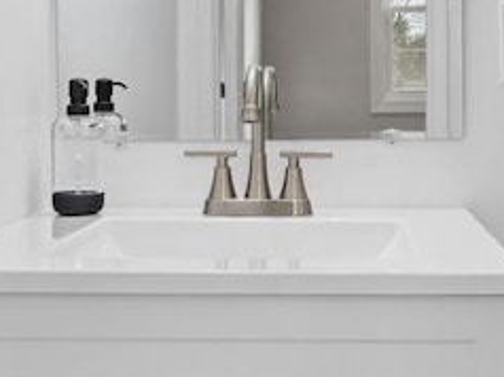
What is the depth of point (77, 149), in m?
1.603
